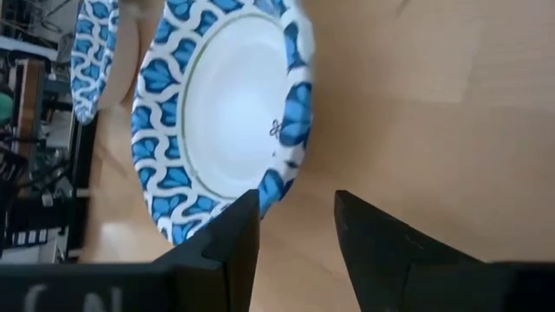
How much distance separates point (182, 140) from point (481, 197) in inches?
7.93

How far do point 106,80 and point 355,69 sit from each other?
0.926 feet

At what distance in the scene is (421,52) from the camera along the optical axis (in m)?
0.127

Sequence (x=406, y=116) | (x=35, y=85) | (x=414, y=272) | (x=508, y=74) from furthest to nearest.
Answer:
(x=35, y=85) → (x=406, y=116) → (x=508, y=74) → (x=414, y=272)

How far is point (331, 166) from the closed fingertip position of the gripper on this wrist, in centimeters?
5.3

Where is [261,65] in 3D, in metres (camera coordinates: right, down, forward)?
(-0.010, -0.059, 0.186)

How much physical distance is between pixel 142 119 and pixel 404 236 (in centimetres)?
21.9

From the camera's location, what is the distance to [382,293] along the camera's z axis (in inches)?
2.86

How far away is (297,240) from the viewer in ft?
0.553

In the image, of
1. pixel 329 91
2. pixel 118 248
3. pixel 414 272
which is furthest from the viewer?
pixel 118 248

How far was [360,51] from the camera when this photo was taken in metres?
0.148

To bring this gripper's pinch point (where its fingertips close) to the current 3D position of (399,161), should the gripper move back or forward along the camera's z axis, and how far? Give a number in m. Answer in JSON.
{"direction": "forward", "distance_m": 0.023}

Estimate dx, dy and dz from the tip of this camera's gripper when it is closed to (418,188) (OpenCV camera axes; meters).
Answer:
(0.053, -0.003, 0.017)

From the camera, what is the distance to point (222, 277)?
0.173 ft

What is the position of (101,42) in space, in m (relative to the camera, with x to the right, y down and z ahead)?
(-0.260, -0.165, 0.410)

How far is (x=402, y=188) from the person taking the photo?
130mm

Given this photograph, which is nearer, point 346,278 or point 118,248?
point 346,278

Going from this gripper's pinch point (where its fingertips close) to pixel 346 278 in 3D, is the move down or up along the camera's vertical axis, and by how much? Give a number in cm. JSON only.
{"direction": "down", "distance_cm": 4.7}

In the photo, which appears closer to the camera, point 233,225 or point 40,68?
point 233,225

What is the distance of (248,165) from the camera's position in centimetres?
18.9

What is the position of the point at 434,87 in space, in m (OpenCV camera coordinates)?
(0.070, -0.030, 0.123)

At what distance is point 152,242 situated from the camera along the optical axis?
0.296 meters

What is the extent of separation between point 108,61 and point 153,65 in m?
0.119

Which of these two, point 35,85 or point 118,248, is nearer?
point 118,248

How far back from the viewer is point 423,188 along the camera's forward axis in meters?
0.124

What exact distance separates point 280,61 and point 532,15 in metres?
0.116

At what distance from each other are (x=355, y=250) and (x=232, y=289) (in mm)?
45
